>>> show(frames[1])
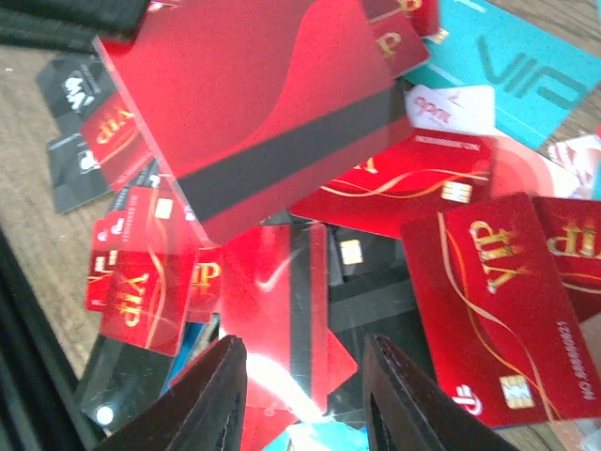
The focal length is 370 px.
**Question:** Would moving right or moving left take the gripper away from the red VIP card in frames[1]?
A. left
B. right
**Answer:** A. left

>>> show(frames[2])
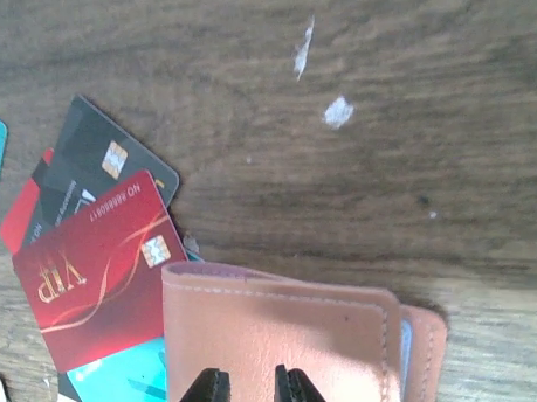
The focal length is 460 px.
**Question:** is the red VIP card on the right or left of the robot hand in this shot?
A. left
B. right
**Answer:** A. left

